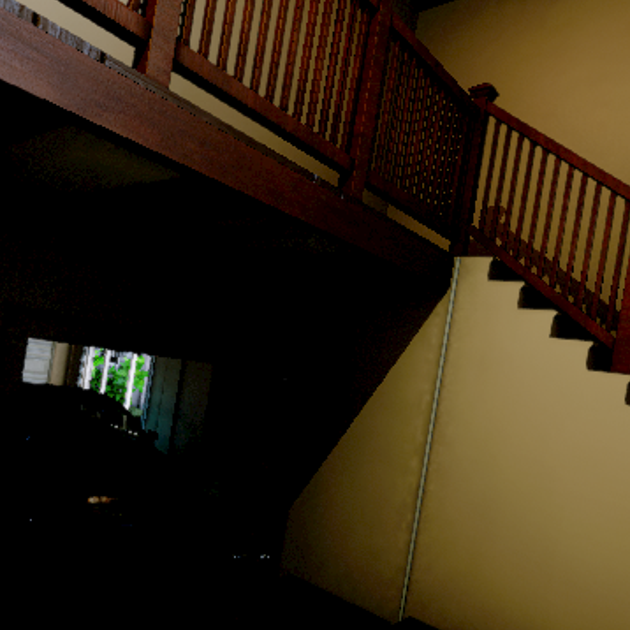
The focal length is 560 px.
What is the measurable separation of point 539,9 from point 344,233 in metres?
3.76

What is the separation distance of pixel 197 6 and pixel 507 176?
2840 millimetres

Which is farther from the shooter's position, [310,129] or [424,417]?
[424,417]

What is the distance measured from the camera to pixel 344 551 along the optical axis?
3.66m

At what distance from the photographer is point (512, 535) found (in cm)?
308

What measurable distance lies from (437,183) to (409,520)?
6.60ft

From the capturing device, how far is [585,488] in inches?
115

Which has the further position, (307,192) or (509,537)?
(509,537)

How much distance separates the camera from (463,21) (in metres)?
5.64

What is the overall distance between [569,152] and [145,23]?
2.48 m

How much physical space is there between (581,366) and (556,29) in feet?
11.0

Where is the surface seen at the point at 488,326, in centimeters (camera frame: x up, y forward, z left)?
(-9, 339, -99)

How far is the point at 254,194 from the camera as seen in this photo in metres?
2.20

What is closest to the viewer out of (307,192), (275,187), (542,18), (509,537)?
(275,187)

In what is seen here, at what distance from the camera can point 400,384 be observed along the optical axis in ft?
12.0

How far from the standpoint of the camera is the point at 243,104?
7.06ft

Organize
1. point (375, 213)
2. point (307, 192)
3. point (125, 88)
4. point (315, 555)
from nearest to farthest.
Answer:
1. point (125, 88)
2. point (307, 192)
3. point (375, 213)
4. point (315, 555)

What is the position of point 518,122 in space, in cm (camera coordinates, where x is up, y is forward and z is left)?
(111, 358, -117)

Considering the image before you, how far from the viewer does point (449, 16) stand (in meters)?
5.74

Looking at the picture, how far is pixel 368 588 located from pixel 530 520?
1137mm

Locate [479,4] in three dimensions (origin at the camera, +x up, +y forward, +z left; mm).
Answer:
(2767, 5572, -1450)

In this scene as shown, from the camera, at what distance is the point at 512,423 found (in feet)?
10.5
